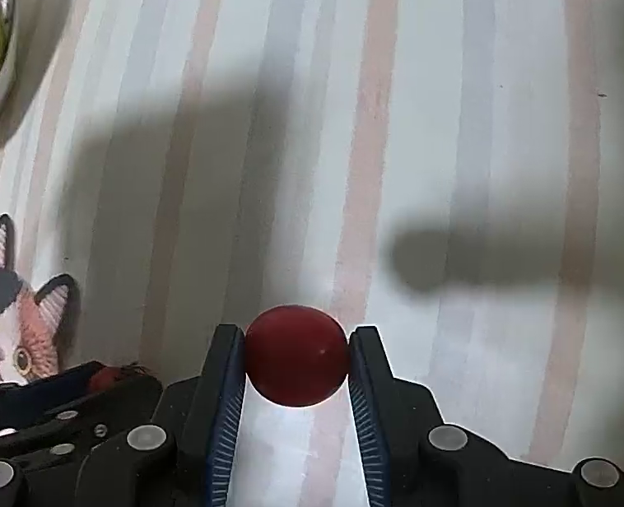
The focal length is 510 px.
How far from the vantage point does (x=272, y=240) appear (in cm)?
20.2

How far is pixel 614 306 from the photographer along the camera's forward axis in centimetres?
15.9

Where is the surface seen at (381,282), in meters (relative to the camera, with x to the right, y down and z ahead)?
(0.026, 0.011, 0.187)

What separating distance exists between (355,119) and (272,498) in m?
0.158

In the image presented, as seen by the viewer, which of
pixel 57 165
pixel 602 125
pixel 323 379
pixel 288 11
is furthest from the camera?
pixel 57 165

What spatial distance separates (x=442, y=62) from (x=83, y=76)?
18.8 centimetres

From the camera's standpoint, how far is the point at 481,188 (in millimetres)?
177

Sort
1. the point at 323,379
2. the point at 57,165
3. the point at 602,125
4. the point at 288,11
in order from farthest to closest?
the point at 57,165 > the point at 288,11 > the point at 602,125 > the point at 323,379

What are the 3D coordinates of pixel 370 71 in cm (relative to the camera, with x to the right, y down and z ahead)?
(2.4, -7.2, 19.4)

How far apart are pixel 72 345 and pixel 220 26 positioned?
0.568 ft

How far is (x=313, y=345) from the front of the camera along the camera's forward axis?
0.118 meters

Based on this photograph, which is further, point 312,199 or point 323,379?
point 312,199

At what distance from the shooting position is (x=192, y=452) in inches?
2.94

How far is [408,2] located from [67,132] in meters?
0.186

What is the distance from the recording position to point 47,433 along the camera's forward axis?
121mm

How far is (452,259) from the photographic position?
0.588 ft

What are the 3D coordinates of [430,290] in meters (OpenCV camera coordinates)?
(0.043, 0.014, 0.181)

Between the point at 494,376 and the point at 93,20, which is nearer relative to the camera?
the point at 494,376

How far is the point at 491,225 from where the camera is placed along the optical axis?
0.175 m

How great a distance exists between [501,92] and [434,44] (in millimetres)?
33

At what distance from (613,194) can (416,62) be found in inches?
3.61

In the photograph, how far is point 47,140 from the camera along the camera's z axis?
0.252 meters

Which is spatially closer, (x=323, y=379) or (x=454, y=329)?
(x=323, y=379)
